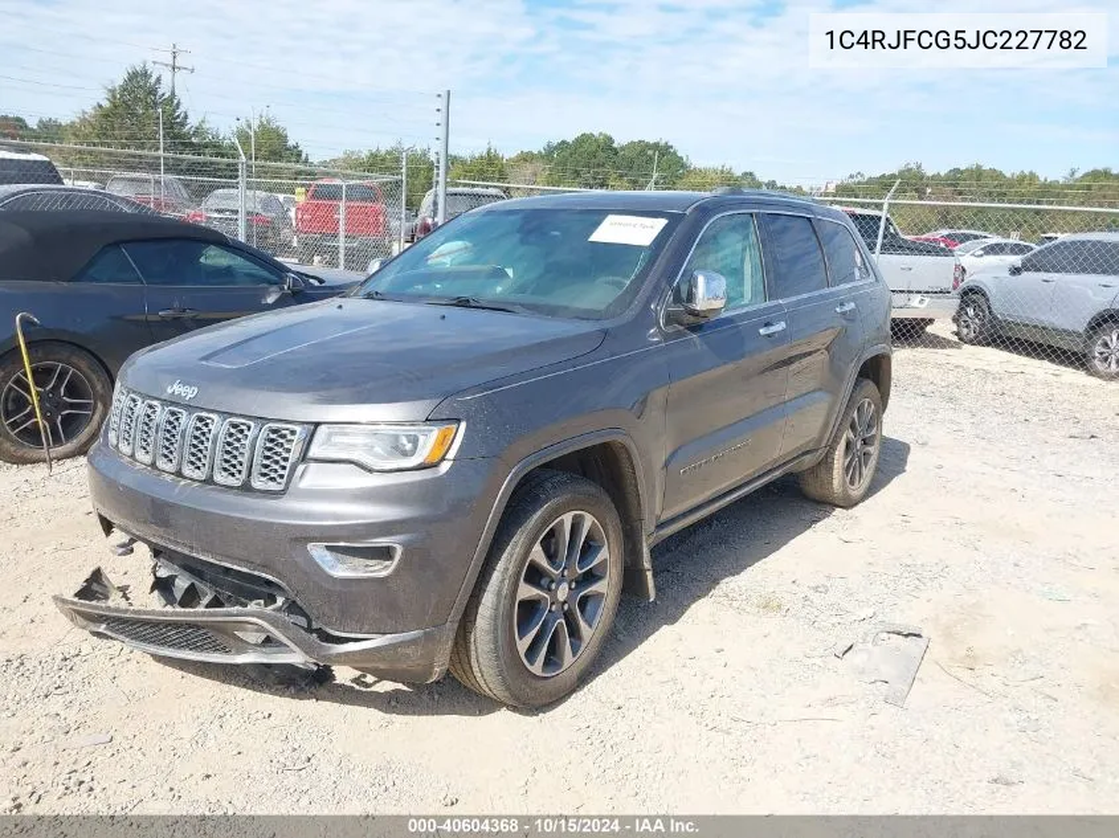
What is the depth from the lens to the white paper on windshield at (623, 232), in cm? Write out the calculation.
Edges: (587, 240), (667, 220)
True size parallel to the image plane ≈ 35.9 cm
Size in the image = √((667 - 587)² + (240 - 220)²) = 82 px
Focal length ≈ 920 px
Distance from the camera = focal length × true size / size in the image = 920 × 35.9 / 82 = 402.8 cm
